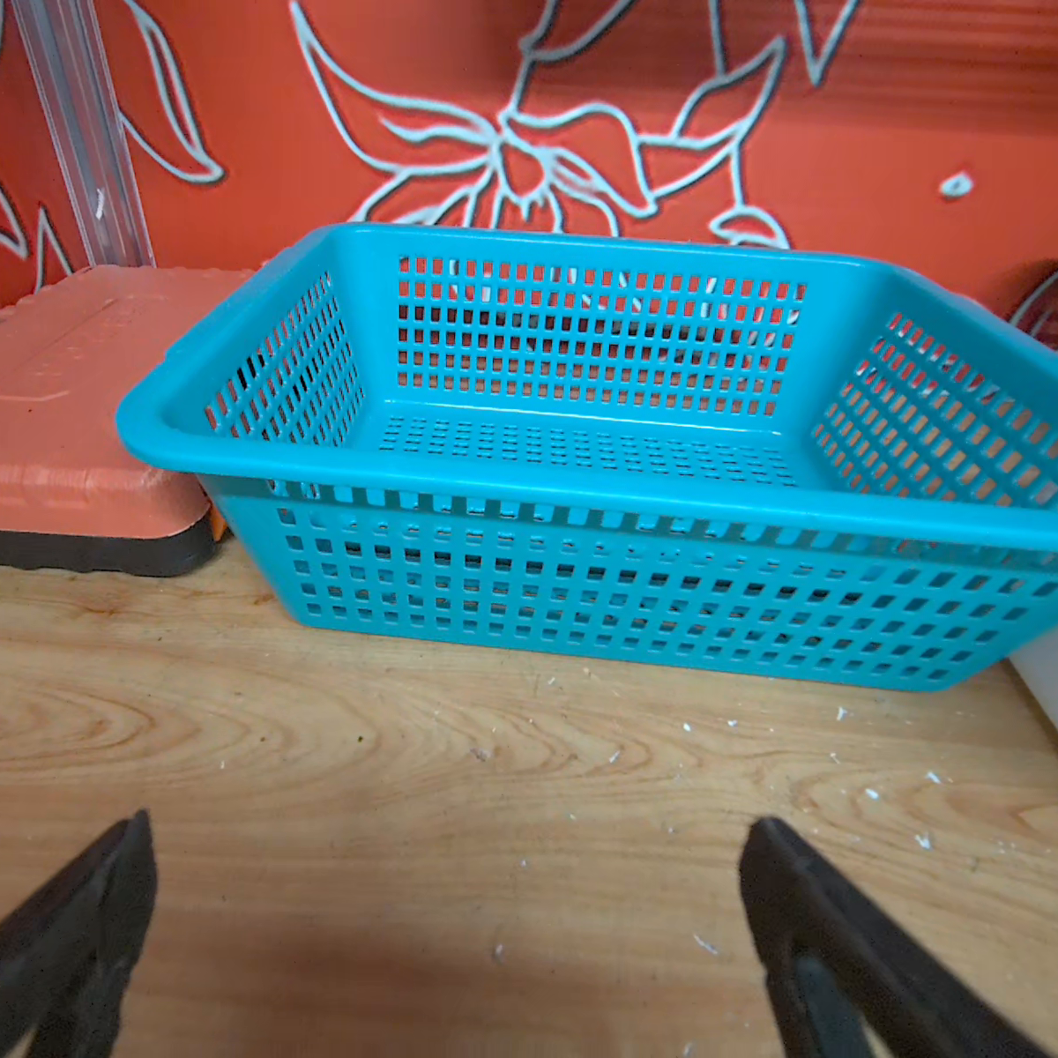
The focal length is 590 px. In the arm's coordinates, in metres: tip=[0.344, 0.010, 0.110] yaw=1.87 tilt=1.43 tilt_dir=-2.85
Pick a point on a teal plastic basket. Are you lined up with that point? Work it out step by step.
Teal plastic basket: pixel (738, 460)
Going straight down, the gripper lands: below the picture
Offset right in the picture ~ 0.179 m
Offset up in the picture ~ 0.269 m
Picture right, in the arm's axes = (cos(yaw), sin(yaw)) = (cos(1.87), sin(1.87)) = (-0.295, 0.956)
Picture up, in the arm's axes = (-sin(yaw), cos(yaw)) = (-0.956, -0.295)
Move = offset right * picture right + offset up * picture up = 0.179 * (-0.295, 0.956) + 0.269 * (-0.956, -0.295) = (-0.310, 0.092) m
Goal = tip + move = (0.344, 0.010) + (-0.310, 0.092) = (0.034, 0.102) m
Distance to move = sqrt((-0.310)**2 + 0.092**2) = 0.323 m
Lined up (within 0.02 m)? 0.323 >= 0.02, so no
